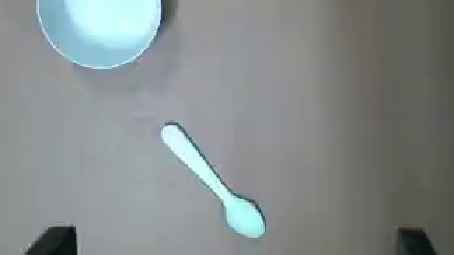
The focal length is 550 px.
Tell the distance of the fingers tips to the spoon. In centimetres, please. Return JSON.
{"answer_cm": 44.3}
